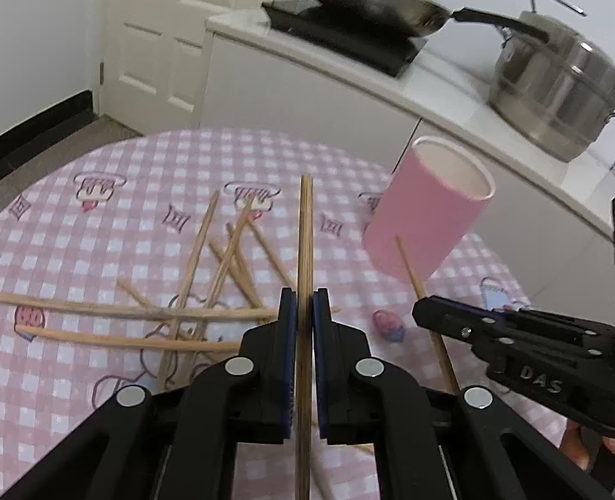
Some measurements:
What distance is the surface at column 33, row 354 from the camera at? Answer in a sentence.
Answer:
From where the picture was taken, the surface at column 33, row 354 is about 6.8 in away.
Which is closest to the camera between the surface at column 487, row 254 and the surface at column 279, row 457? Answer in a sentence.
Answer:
Weighing the surface at column 487, row 254 against the surface at column 279, row 457 for camera distance, the nearer is the surface at column 279, row 457.
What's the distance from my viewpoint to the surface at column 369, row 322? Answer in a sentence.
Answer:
The surface at column 369, row 322 has a depth from the camera of 10.8 in.
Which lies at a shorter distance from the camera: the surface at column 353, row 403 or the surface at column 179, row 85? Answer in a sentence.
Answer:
Between the surface at column 353, row 403 and the surface at column 179, row 85, the one that comes first in depth is the surface at column 353, row 403.
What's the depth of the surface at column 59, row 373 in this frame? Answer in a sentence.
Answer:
Relative to the camera, the surface at column 59, row 373 sits at a depth of 6.8 in.
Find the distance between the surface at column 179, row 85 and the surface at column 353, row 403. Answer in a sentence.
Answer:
A string stretched from the surface at column 179, row 85 to the surface at column 353, row 403 would measure 54.2 in.
